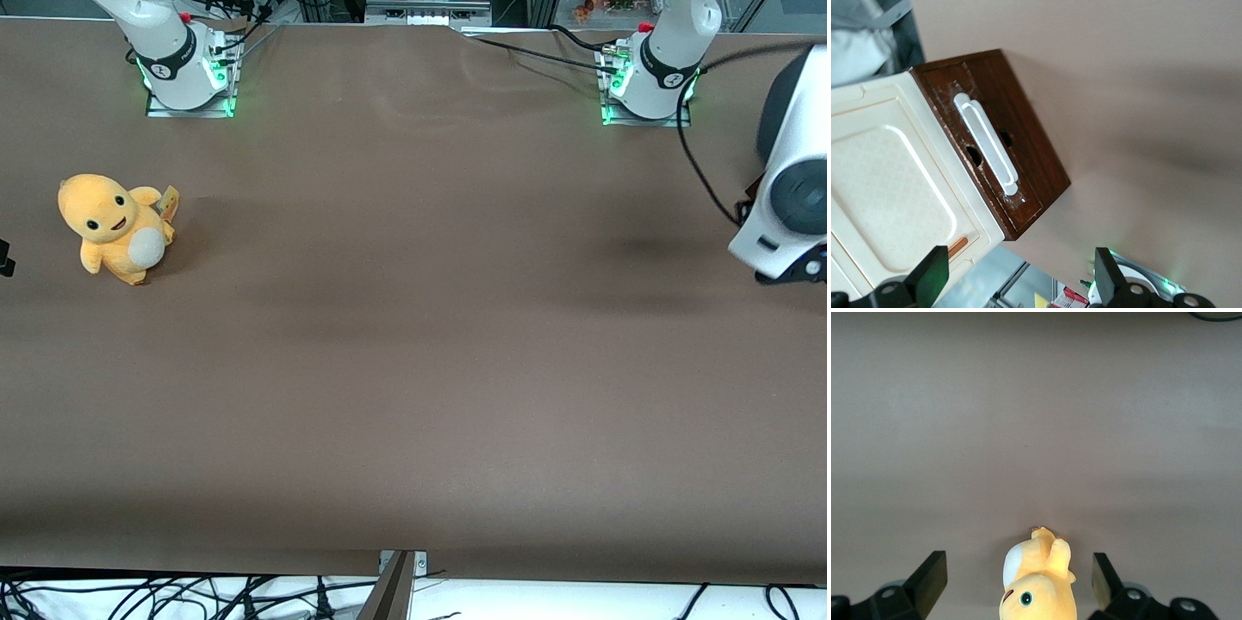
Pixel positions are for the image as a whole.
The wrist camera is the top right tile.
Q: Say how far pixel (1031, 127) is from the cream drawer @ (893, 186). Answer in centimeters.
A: That's roughly 29.5 centimeters.
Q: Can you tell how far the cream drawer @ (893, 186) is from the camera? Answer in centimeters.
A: About 36.2 centimeters.
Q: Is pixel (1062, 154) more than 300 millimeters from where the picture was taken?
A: yes
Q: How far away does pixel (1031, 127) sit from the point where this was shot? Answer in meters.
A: 0.554 meters, roughly.
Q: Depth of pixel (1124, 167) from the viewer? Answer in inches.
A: 19.9 inches, roughly.
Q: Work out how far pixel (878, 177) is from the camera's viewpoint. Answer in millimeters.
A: 353 millimeters, roughly.
